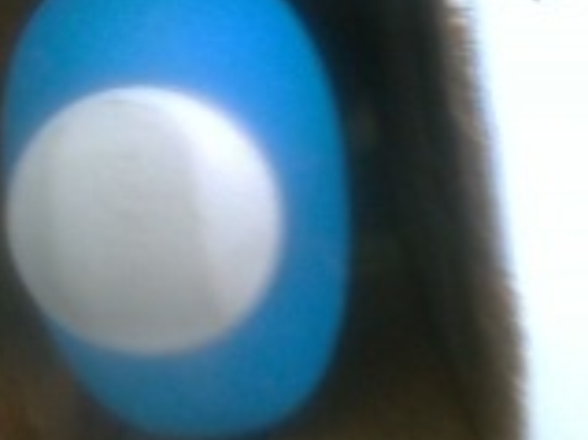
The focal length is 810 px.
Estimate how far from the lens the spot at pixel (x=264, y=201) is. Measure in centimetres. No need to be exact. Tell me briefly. It's about 9 centimeters away.
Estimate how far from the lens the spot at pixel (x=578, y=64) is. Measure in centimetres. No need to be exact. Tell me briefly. It's about 28 centimeters away.
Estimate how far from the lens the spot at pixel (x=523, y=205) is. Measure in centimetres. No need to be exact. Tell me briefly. It's about 29 centimeters away.
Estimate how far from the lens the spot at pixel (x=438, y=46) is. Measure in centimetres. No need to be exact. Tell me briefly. It's about 12 centimeters away.
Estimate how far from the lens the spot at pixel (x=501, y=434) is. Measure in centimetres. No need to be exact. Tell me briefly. It's about 14 centimeters away.
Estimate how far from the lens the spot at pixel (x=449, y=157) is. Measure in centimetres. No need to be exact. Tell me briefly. It's about 13 centimeters away.
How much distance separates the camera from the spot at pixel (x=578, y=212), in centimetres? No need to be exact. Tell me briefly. Looks like 29 centimeters.
